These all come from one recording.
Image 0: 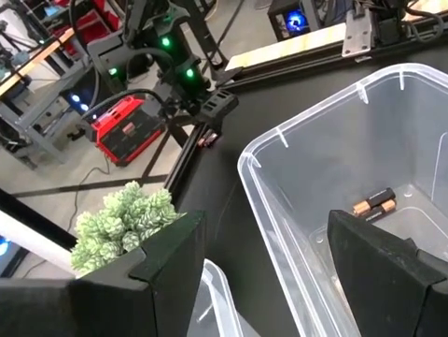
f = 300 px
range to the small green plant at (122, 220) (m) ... 0.36
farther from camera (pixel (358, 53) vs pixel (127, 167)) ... pixel (127, 167)
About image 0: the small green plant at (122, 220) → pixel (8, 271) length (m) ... 2.42
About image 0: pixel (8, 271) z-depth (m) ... 2.21
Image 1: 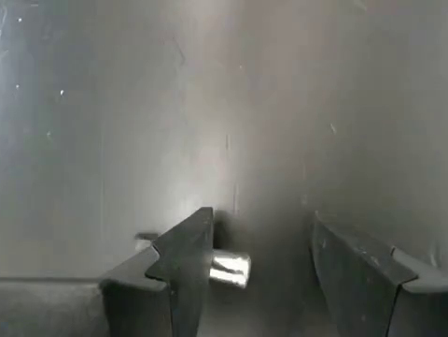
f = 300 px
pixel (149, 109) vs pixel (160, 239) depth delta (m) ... 0.05
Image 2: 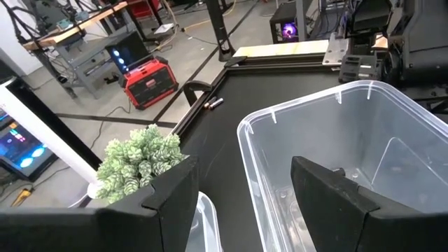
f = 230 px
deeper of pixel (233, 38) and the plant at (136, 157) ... pixel (233, 38)
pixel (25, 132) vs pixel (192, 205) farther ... pixel (25, 132)
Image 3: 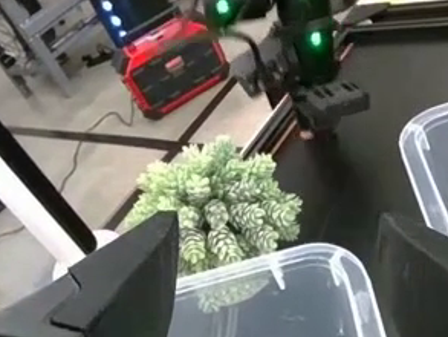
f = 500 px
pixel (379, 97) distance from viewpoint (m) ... 0.64
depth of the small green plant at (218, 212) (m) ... 0.40
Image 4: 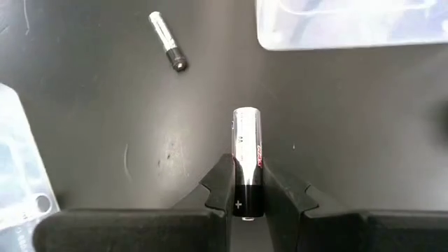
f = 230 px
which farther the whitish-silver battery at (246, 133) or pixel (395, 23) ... pixel (395, 23)
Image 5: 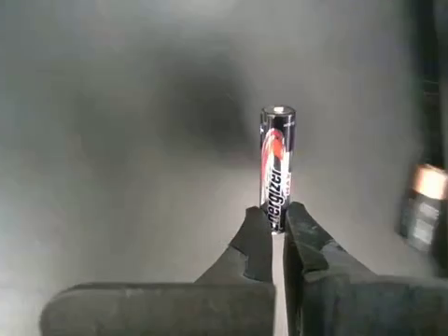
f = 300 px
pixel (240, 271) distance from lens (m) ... 0.06
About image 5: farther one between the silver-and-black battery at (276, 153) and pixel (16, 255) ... pixel (16, 255)
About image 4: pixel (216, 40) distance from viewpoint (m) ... 0.16
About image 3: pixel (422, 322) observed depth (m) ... 0.09
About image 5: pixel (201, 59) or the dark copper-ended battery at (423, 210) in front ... pixel (201, 59)
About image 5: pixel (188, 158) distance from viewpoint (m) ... 0.13
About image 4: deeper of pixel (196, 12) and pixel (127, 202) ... pixel (196, 12)
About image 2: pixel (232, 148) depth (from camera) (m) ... 0.49
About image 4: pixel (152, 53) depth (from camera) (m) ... 0.16
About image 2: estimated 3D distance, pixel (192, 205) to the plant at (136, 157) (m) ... 0.27
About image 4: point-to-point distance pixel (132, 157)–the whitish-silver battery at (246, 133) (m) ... 0.09
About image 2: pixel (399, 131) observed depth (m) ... 0.25
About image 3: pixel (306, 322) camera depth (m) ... 0.32
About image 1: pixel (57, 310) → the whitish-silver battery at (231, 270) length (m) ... 0.08
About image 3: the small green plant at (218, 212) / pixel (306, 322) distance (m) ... 0.12
